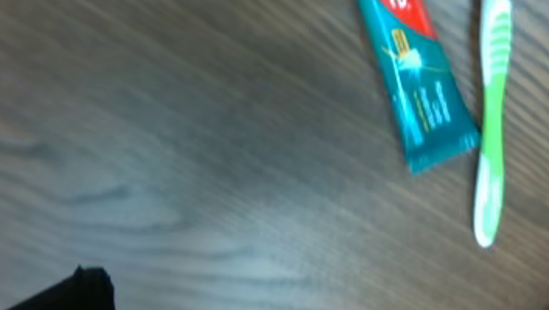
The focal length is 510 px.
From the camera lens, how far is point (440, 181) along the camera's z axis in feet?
0.740

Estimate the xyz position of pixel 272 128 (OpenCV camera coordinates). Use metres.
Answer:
(0.000, -0.012, 0.224)

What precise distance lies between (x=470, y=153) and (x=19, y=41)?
0.196 m

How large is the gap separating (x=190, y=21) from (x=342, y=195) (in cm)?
10.1

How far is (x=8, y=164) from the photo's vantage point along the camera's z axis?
24.3 cm

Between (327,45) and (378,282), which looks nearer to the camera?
(327,45)

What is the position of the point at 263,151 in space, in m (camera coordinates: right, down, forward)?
(-0.004, -0.002, 0.229)

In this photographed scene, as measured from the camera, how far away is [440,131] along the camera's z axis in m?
0.204

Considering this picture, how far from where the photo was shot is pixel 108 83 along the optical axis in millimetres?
224

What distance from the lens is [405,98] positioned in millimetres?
198

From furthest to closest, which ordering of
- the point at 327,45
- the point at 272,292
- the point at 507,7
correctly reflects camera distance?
the point at 272,292
the point at 327,45
the point at 507,7

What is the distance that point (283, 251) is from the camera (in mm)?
248

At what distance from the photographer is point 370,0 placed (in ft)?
0.595

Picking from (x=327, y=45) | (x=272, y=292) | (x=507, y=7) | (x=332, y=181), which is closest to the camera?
(x=507, y=7)

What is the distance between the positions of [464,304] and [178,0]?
0.197 meters

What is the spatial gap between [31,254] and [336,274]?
143 mm

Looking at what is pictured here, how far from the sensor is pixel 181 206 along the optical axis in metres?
0.244

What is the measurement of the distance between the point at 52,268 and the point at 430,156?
185 mm

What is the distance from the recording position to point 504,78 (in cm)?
19.4

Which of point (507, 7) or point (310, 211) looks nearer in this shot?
point (507, 7)

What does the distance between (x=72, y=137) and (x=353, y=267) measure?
140 millimetres

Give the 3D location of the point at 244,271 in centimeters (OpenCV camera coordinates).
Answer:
(-1.3, 5.6, 25.4)

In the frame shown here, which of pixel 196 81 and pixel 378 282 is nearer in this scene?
pixel 196 81
